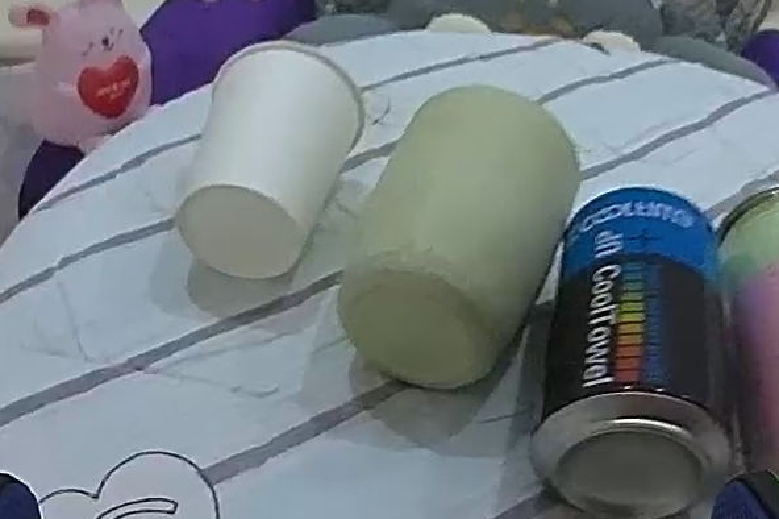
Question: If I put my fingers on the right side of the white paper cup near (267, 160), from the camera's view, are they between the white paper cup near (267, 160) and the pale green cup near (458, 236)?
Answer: yes

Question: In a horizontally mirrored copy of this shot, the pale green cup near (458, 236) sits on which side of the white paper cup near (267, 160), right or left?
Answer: left

